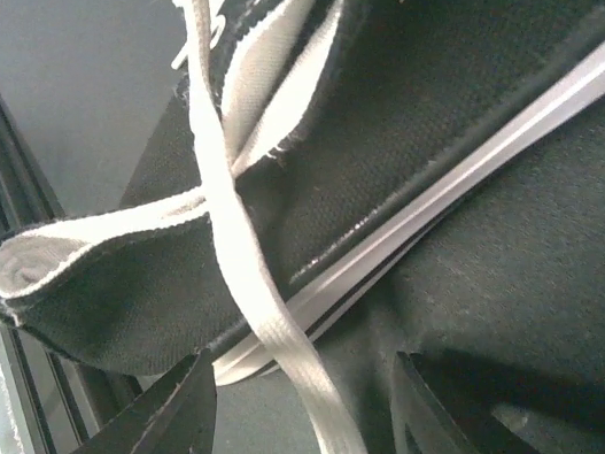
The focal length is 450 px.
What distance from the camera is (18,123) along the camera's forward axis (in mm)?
286

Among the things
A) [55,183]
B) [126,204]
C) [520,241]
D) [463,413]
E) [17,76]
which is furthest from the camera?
[17,76]

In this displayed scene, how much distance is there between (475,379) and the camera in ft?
0.30

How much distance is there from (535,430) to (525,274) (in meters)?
0.03

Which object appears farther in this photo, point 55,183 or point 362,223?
point 55,183

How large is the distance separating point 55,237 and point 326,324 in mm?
64

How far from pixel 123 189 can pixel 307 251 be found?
12.9cm

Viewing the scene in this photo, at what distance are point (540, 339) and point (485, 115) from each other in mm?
44

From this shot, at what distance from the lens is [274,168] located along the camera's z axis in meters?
0.09

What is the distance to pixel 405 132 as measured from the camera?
76mm

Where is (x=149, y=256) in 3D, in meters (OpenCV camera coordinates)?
(-0.034, 0.007, 0.099)

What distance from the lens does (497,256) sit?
90 mm

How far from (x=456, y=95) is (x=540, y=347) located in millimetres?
49

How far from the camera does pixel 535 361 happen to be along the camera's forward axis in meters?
0.08

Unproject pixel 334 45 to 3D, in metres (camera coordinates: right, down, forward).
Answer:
(0.005, -0.028, 0.070)

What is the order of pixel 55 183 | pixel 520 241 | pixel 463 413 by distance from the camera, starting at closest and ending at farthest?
pixel 463 413 → pixel 520 241 → pixel 55 183

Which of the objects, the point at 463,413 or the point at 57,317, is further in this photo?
the point at 57,317

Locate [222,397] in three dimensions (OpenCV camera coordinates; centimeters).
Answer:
(-2.5, 5.2, 13.7)

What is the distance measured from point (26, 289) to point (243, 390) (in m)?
0.07

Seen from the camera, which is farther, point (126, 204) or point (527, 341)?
point (126, 204)

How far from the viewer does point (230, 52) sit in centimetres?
7.4

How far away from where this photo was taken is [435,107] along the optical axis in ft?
0.24

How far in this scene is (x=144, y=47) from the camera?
0.620 feet
